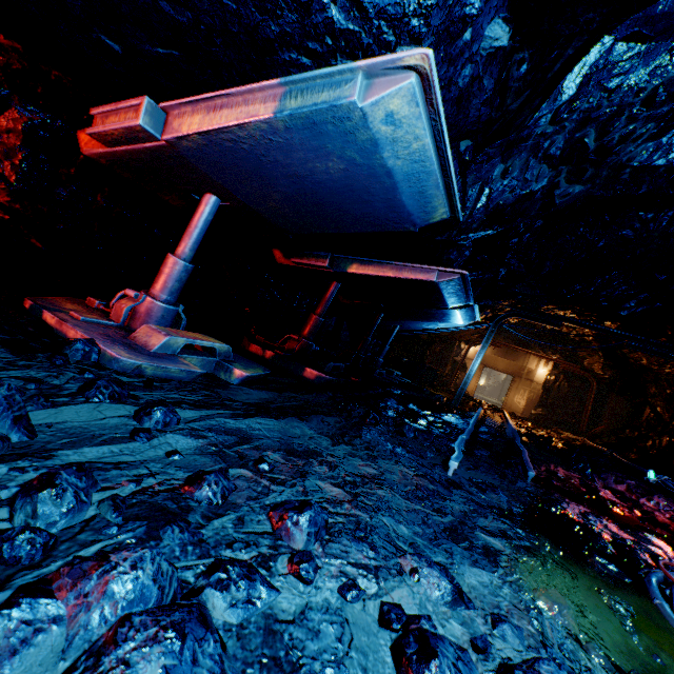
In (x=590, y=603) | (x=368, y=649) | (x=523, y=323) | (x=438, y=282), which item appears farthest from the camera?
(x=523, y=323)

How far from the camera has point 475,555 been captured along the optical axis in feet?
6.04

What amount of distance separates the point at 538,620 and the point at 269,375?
11.1 ft

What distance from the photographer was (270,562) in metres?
1.21

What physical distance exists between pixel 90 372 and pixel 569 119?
4277 mm

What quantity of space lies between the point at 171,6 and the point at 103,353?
2.08 m

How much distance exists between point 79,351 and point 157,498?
145 centimetres

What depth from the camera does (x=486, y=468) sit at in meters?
3.95

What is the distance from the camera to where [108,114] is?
256cm

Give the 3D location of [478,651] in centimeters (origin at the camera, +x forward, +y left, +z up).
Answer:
(119, -50, -111)

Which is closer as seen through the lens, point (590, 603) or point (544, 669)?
point (544, 669)

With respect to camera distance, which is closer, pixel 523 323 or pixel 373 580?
pixel 373 580

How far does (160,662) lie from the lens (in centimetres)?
71

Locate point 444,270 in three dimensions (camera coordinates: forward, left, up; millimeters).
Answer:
(4363, -1398, 866)

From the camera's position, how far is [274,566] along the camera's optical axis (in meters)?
1.20

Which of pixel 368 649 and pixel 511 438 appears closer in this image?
pixel 368 649

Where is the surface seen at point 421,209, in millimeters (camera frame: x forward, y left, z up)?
(2910, -732, 1105)

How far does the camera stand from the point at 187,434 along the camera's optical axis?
189 centimetres

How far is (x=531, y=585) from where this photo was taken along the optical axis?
1.78 m

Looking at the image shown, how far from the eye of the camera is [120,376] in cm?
225

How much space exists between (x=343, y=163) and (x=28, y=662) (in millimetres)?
2615

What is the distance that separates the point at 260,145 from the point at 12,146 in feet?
10.8

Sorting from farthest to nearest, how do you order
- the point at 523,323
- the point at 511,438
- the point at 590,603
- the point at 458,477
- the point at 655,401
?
the point at 523,323, the point at 655,401, the point at 511,438, the point at 458,477, the point at 590,603
